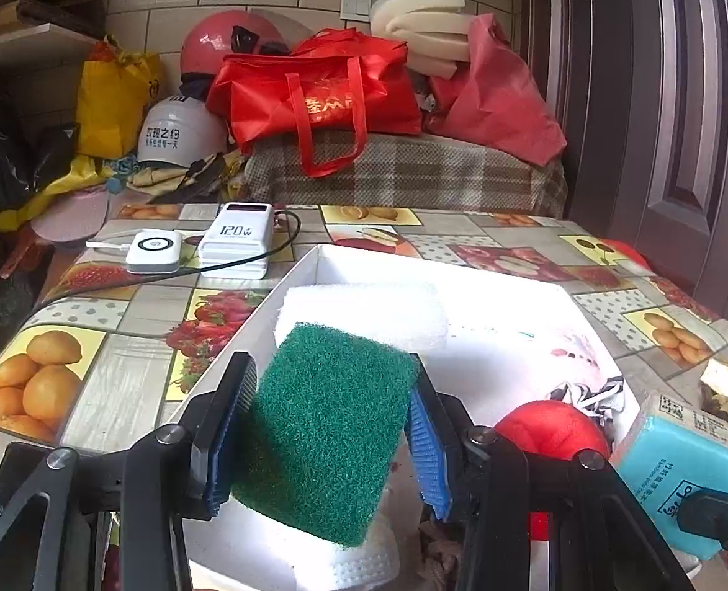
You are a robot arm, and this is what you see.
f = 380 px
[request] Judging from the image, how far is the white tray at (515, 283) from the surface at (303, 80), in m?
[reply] about 0.553 meters
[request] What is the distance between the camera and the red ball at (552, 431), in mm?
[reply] about 154 millimeters
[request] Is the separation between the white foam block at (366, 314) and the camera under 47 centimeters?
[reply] yes
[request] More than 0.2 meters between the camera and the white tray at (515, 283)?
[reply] yes
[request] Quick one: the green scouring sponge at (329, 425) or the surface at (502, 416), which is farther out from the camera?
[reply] the surface at (502, 416)
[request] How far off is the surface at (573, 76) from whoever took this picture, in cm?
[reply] about 76.4 centimeters
